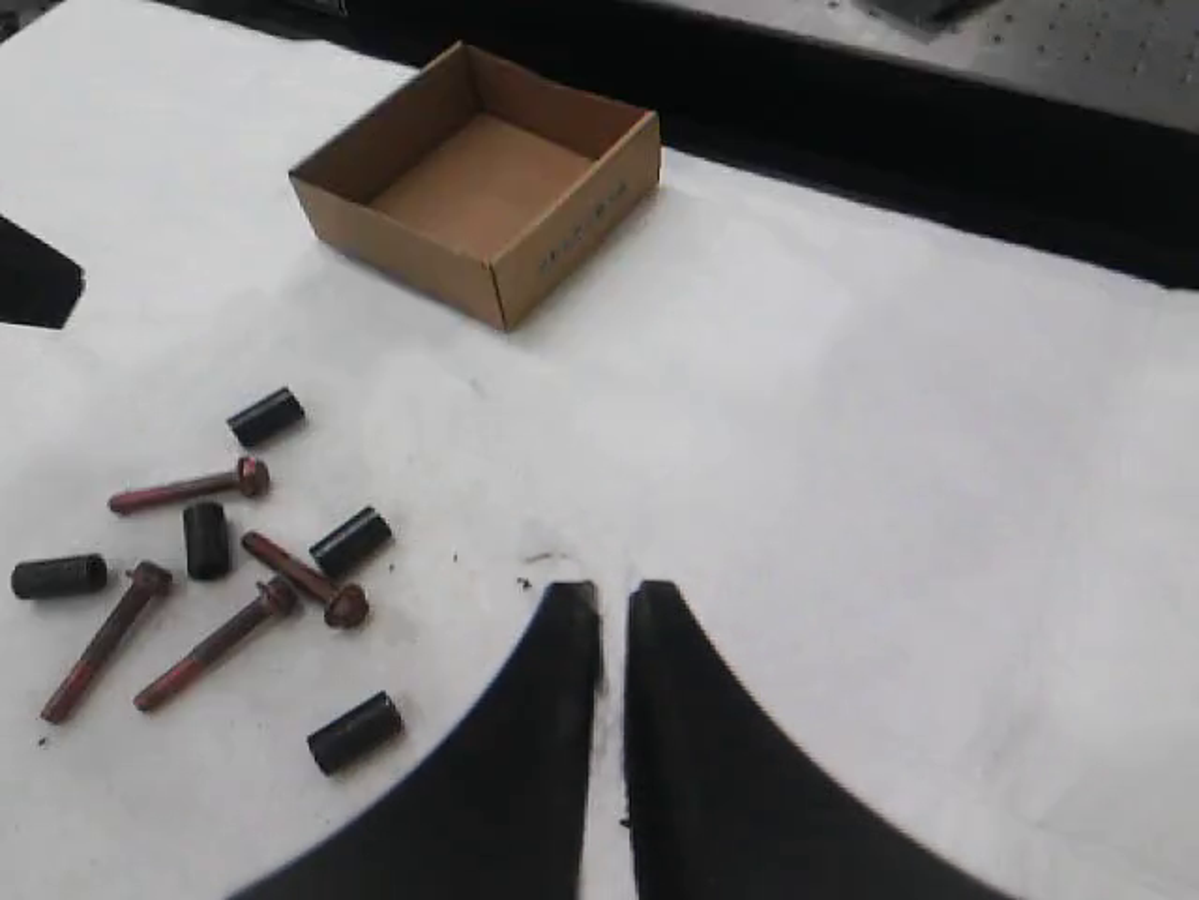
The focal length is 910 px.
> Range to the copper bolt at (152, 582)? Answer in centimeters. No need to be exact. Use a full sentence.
Looking through the camera, the copper bolt at (152, 582) is about 41 cm away.
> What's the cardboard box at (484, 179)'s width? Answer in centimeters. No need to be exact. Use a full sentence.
Measured across, the cardboard box at (484, 179) comes to 16 cm.
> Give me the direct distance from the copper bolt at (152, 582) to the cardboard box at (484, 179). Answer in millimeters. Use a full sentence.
A string stretched from the copper bolt at (152, 582) to the cardboard box at (484, 179) would measure 305 mm.
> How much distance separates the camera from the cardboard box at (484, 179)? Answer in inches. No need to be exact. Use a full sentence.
The distance from the camera to the cardboard box at (484, 179) is 23 in.
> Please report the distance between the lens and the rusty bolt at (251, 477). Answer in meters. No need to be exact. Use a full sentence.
Looking through the camera, the rusty bolt at (251, 477) is about 0.44 m away.
